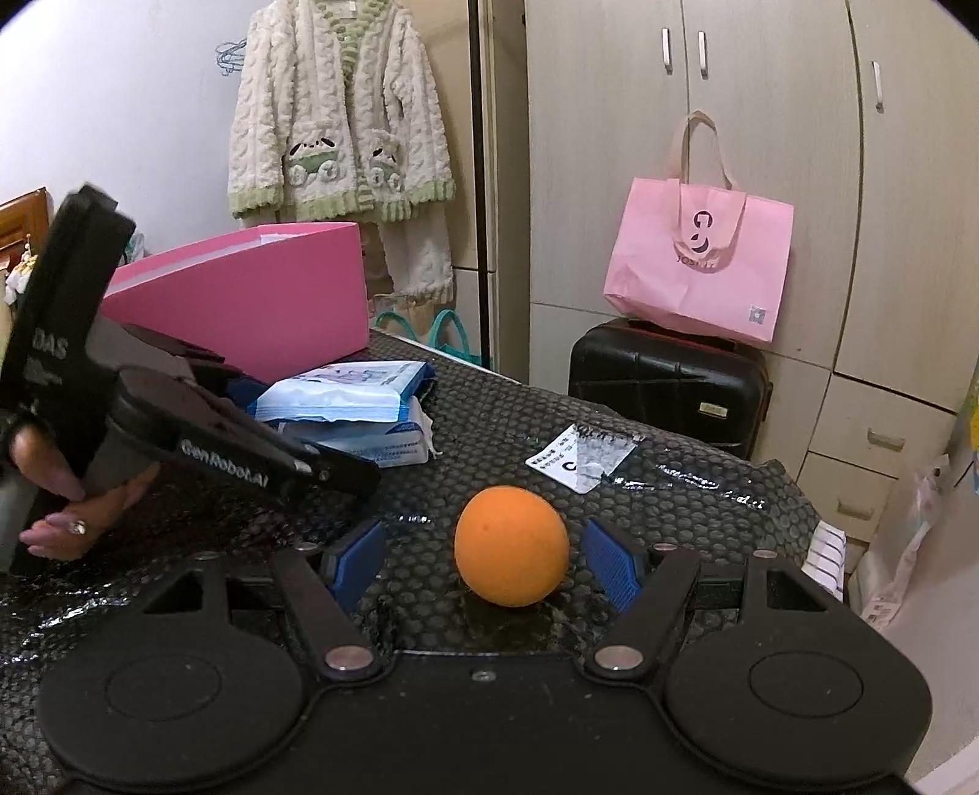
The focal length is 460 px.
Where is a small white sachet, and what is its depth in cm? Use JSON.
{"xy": [582, 456], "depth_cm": 23.1}
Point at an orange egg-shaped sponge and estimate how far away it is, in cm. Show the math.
Pixel: (511, 543)
Edge pixels: (512, 486), (512, 607)
Apparent span = 607 - 486 = 121 px
Physical span ≈ 4.1 cm
Depth = focal length * physical span / apparent span = 460 * 4.1 / 121 = 15.6 cm
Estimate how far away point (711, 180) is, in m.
0.69
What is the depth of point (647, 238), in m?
0.72
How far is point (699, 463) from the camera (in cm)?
21.6
